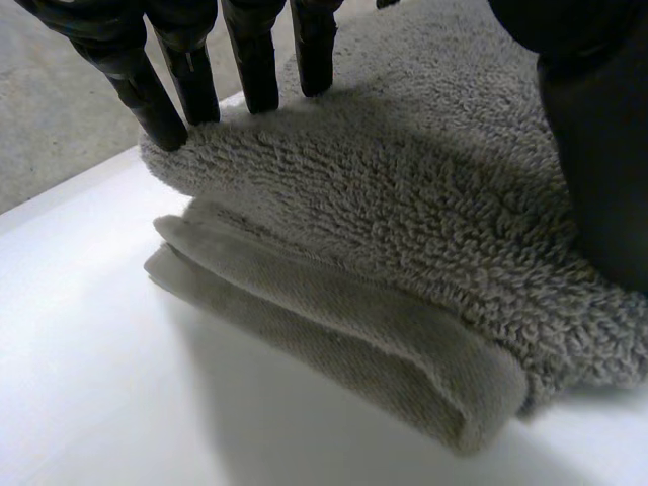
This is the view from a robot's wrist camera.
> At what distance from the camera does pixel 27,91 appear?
Around 513 millimeters
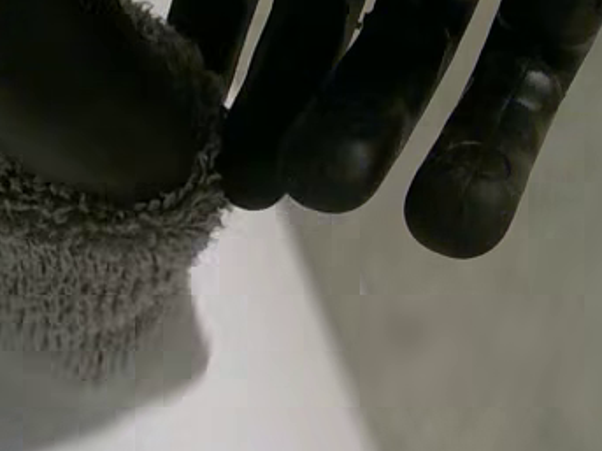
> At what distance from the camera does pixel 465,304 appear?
Around 637 millimeters
